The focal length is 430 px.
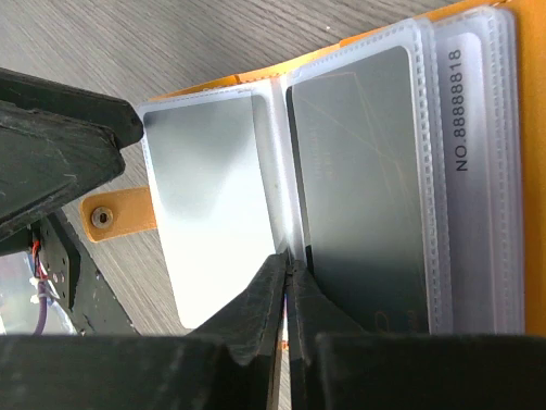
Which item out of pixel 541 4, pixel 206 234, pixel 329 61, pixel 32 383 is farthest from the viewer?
pixel 206 234

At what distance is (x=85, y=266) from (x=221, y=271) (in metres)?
0.23

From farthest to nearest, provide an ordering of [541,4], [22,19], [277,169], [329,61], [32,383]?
[22,19]
[277,169]
[329,61]
[541,4]
[32,383]

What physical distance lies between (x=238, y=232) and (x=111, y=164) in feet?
0.17

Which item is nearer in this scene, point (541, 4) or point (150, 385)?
point (150, 385)

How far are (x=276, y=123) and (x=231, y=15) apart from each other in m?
0.05

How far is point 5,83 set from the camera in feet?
0.48

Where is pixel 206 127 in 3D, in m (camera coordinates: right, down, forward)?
(-0.023, -0.026, 0.148)

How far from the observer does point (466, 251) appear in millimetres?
86

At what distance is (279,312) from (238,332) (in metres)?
0.02

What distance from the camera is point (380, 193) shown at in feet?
0.31

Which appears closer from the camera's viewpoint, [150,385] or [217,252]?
[150,385]

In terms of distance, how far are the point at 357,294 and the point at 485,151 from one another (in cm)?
4.8

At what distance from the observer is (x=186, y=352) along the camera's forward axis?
0.04 meters

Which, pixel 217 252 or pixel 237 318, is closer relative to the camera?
pixel 237 318

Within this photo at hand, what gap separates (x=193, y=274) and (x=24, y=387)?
137 millimetres

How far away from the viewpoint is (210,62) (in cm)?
17.0

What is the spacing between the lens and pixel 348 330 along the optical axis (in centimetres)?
8.3

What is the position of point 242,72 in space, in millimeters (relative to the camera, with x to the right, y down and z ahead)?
(-11, -48, 157)

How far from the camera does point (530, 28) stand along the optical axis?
0.260ft

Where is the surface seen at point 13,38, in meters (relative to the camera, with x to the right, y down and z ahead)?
(-0.223, -0.143, 0.376)

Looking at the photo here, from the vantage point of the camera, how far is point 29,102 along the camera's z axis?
0.489 ft

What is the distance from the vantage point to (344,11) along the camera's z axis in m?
0.12
